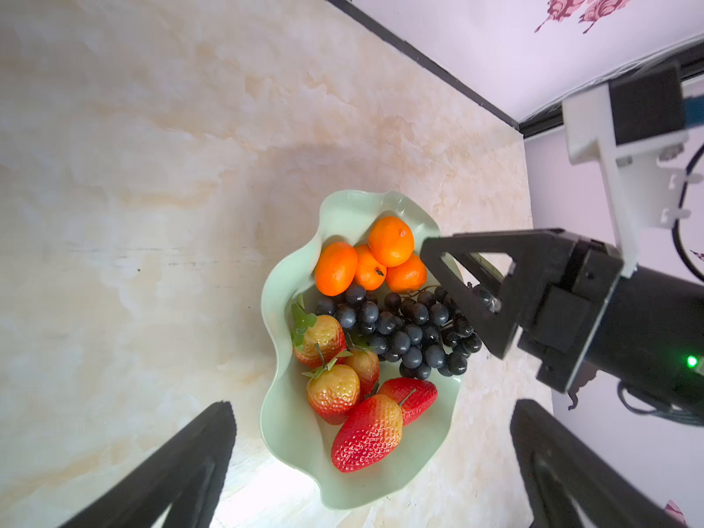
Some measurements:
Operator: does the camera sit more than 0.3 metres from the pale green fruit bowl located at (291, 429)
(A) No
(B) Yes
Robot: A
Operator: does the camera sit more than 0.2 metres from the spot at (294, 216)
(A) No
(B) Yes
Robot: B
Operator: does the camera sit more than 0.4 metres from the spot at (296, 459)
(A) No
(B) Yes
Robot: A
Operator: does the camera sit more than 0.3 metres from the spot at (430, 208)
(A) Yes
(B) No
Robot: A
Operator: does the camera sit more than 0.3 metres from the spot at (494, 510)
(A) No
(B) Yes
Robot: B
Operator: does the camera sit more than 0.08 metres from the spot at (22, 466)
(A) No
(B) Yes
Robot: B
